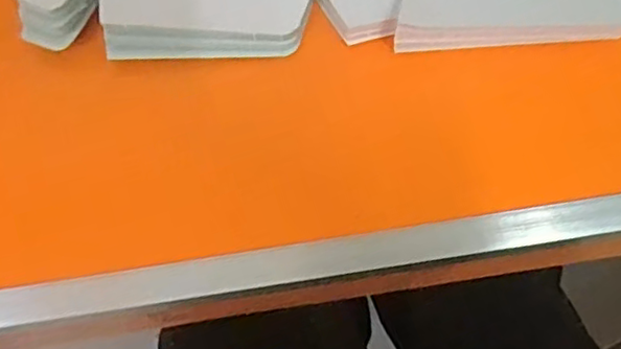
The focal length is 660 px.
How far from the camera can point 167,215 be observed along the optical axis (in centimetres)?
37.3

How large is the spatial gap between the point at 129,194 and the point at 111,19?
106mm

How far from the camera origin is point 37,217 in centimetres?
35.8

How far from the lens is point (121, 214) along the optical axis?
369 millimetres

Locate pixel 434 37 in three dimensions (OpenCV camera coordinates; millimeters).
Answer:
(58, -66, 305)

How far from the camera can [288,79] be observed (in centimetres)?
36.4

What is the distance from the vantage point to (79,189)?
0.364 m

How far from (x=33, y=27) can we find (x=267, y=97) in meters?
0.125

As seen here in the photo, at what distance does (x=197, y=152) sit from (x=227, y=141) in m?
0.018

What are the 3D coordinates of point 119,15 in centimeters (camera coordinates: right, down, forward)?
(-9.1, -7.7, 30.7)

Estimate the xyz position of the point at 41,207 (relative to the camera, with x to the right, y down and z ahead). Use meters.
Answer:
(-0.145, 0.016, 0.359)

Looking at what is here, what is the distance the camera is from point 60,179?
0.360 metres

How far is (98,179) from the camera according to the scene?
1.195 ft

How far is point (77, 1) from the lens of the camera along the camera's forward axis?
31.0 cm

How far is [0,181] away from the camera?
0.352 m
